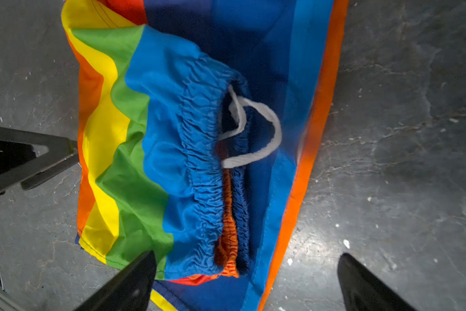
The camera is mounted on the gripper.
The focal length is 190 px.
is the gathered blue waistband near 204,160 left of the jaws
yep
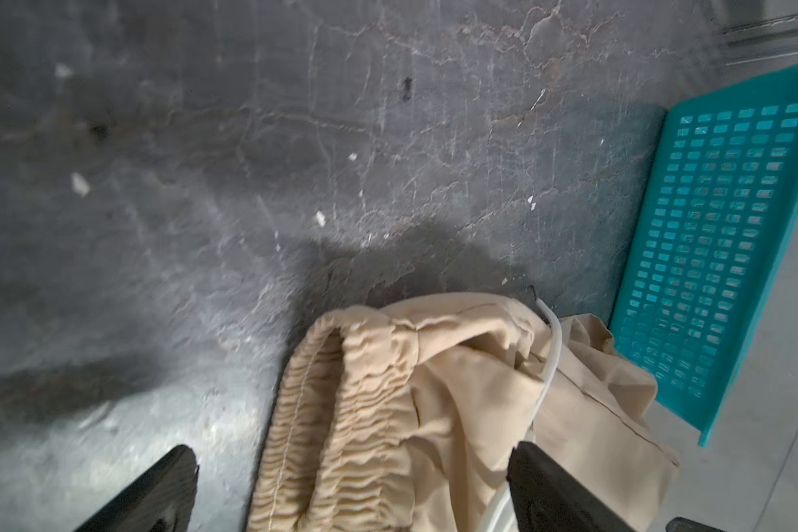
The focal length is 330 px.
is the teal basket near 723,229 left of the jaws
nope
